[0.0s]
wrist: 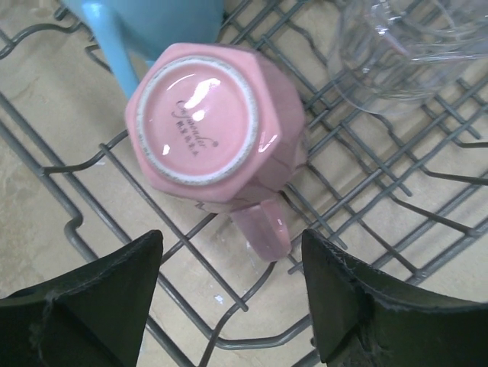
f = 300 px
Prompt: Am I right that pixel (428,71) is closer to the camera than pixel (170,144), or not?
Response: no

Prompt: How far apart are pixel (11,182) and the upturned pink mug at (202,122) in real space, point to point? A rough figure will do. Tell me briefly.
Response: Around 25 cm.

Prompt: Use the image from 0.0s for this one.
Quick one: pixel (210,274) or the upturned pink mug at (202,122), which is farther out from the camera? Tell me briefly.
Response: Pixel (210,274), it's more distant.

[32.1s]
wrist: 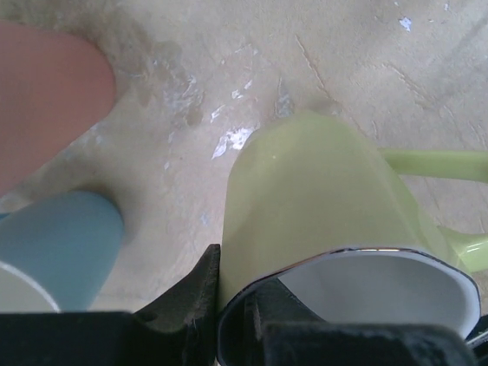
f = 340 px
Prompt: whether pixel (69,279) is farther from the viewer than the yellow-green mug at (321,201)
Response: yes

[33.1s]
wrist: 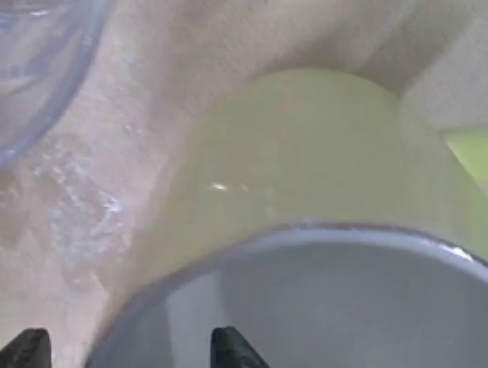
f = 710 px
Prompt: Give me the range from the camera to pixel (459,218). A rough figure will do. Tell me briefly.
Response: 11 cm.

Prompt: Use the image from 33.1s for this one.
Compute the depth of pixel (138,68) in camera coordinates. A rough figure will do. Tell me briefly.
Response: Maybe 21 cm.

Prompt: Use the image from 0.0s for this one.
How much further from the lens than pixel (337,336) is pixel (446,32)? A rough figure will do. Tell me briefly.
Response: My estimate is 3 cm.

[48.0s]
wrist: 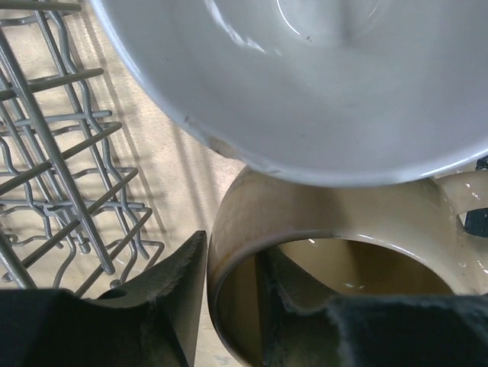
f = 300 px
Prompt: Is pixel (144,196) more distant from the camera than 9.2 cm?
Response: yes

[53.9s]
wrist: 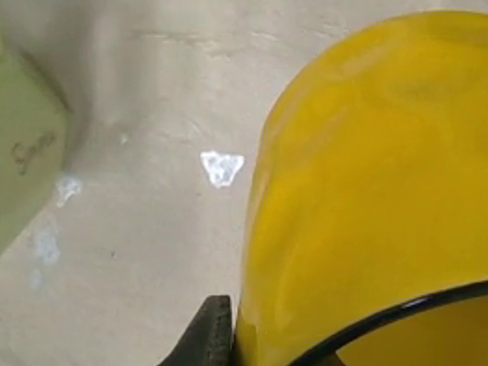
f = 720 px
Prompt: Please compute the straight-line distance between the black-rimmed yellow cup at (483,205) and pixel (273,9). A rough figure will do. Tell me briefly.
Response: Best guess: 19 cm.

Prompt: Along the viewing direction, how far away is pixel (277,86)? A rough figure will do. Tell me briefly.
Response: 28 cm or so.

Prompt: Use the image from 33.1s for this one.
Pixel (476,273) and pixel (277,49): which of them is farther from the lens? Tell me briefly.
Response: That would be pixel (277,49).

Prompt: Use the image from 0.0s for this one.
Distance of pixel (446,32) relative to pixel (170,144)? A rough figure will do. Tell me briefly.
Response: 12 cm

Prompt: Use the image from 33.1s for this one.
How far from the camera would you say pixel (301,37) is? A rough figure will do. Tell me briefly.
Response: I'd estimate 20 cm.

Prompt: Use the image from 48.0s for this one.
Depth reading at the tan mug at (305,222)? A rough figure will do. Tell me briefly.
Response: That's 8 cm.

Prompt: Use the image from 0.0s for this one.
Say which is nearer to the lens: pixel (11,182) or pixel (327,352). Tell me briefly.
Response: Pixel (327,352) is nearer.

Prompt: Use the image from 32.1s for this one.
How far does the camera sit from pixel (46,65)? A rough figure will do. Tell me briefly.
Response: 16 cm or so.

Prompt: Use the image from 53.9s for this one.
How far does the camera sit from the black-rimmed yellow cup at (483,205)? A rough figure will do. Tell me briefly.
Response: Its depth is about 9 cm.

